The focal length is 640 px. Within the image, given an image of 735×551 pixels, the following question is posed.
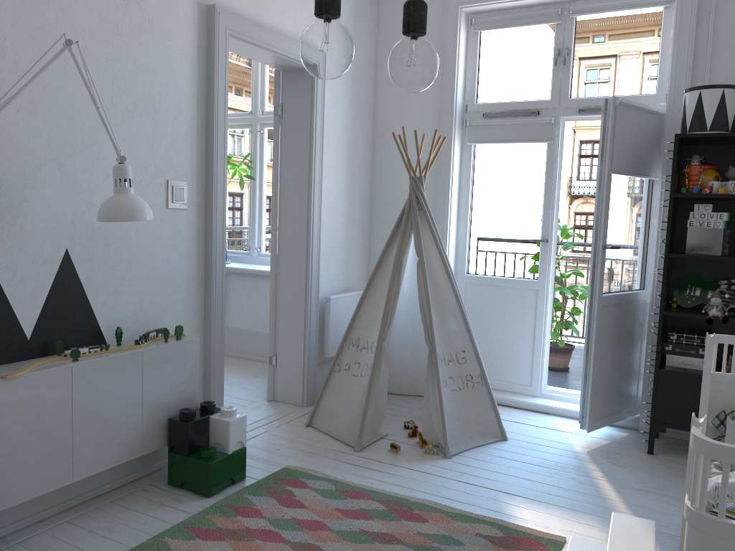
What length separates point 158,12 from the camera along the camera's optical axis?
2.77 metres

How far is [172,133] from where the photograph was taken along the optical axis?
2.89 metres

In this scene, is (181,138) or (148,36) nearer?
(148,36)

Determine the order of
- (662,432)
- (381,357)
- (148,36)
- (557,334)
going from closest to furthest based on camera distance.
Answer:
(148,36), (381,357), (662,432), (557,334)

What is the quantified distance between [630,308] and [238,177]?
3.44m

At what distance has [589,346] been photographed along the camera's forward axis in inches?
136

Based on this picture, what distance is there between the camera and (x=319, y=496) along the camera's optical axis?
2.72m

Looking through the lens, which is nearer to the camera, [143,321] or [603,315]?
[143,321]

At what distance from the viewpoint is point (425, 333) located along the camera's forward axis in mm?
3417

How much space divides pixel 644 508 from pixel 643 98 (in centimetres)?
233

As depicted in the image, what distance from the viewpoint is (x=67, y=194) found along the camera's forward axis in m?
2.46

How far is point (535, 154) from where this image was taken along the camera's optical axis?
13.4ft

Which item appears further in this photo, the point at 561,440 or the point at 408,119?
the point at 408,119

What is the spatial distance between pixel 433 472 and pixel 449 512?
42 centimetres

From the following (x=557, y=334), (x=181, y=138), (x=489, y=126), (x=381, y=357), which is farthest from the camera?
(x=557, y=334)

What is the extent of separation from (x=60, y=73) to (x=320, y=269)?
78.6 inches

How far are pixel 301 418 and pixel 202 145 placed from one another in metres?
1.67

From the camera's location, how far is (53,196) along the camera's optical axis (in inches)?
94.8

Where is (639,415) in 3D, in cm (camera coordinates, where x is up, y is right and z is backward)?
(-82, 166, -388)

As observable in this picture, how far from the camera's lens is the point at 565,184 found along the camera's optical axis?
83.8ft

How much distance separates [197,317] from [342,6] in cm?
222

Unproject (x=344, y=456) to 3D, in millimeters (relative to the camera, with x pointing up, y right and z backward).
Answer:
(-883, -117, -3194)

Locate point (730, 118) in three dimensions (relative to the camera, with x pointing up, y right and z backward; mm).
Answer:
(805, 1802, -3161)
